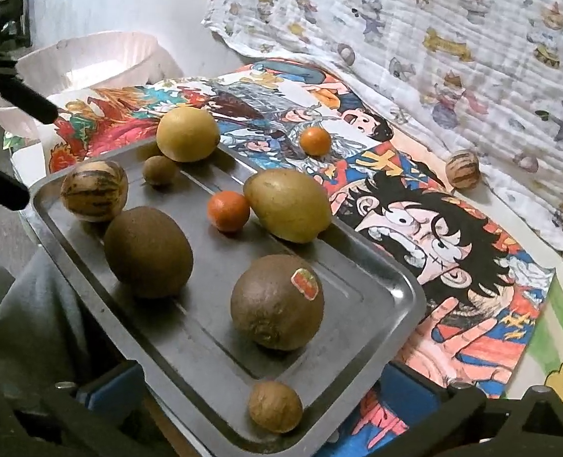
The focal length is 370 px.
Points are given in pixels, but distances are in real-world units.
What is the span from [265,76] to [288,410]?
0.50 m

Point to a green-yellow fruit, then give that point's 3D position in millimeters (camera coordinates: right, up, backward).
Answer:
(287, 212), at (4, 12, -275)

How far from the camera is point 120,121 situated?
399mm

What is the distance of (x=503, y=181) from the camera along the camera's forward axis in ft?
1.43

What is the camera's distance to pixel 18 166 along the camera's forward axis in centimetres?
32.6

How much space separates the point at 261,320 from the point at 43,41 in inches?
121.90

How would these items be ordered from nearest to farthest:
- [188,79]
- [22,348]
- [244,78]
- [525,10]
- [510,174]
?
[22,348] < [525,10] < [510,174] < [188,79] < [244,78]

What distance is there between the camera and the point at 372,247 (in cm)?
30.1

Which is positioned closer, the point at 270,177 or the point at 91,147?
the point at 270,177

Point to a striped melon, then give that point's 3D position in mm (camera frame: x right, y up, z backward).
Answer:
(93,190), at (-135, 31, -244)

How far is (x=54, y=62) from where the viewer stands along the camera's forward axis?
100.3cm

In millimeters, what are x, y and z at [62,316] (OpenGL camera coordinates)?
(-222, -83, -320)

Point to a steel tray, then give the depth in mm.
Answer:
(387,280), 287 mm

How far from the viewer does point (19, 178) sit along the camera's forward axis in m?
0.32

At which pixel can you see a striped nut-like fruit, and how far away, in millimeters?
[463,170], 412 millimeters

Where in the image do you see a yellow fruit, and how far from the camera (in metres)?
[188,133], 0.331 metres

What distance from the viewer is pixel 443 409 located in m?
0.07

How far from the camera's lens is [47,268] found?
349 millimetres

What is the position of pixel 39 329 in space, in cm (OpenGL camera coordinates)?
(-23.9, -9.3, -29.8)

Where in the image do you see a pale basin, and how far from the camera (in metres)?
(89, 63), 1.089 metres

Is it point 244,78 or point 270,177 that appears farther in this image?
point 244,78

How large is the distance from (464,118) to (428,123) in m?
0.06

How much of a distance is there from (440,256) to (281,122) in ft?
0.85
